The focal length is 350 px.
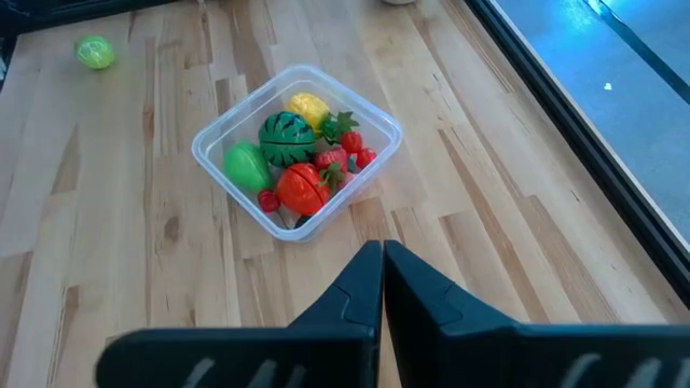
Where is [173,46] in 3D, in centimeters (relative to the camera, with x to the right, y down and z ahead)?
(-26.9, -22.6, 53.2)

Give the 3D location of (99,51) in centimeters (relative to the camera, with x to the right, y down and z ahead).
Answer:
(-35.3, -20.4, 49.3)

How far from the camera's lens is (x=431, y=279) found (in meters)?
0.079

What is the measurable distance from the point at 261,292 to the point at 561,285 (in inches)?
11.68

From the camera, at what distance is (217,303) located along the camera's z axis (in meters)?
0.351

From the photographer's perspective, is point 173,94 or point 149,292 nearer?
point 149,292

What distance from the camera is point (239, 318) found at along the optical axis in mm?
343

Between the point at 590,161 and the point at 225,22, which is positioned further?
the point at 225,22

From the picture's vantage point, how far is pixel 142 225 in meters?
0.394

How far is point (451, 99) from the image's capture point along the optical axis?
0.458 metres

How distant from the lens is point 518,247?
1.194 feet

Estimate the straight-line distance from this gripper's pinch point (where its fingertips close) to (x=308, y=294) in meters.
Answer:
0.261

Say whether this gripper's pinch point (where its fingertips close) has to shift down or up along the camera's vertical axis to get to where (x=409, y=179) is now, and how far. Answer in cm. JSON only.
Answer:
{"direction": "up", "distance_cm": 3.7}

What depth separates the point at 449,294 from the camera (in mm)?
72

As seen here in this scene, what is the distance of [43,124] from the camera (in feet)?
1.546

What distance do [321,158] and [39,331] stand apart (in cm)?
32.8

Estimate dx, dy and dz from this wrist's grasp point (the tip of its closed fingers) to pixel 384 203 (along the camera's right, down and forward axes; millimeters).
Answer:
(27, -10, 285)

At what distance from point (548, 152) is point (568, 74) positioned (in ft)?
4.523

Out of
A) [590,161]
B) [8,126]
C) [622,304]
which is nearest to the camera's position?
[622,304]

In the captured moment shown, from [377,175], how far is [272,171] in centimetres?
12.1

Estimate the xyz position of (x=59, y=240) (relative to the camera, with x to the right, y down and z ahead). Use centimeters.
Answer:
(-32.5, 5.1, 39.0)

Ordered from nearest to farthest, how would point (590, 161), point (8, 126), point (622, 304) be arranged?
point (622, 304), point (590, 161), point (8, 126)

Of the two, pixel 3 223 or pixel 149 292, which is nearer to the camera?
pixel 149 292

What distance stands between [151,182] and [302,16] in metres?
0.336

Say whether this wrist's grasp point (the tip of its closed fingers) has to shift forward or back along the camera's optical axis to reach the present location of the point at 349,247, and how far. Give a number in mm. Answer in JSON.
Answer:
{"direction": "forward", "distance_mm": 263}

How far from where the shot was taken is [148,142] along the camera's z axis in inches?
17.66

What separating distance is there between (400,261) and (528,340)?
5.4 centimetres
